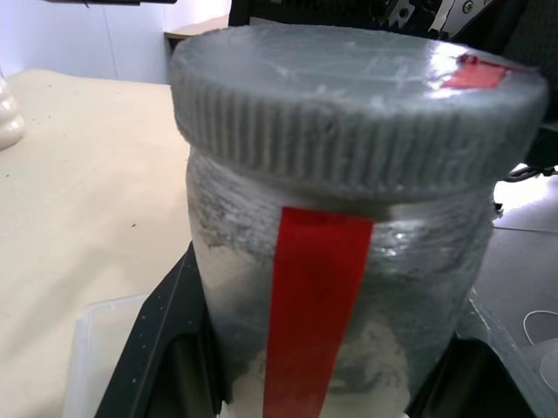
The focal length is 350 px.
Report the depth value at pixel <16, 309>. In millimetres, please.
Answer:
245 millimetres
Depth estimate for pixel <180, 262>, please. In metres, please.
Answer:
0.074 metres
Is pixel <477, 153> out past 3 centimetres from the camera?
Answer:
yes
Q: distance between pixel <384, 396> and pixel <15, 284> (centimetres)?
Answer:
30.4 centimetres
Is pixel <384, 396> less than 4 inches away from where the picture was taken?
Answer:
yes
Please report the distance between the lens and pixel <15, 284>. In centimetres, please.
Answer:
26.3 centimetres
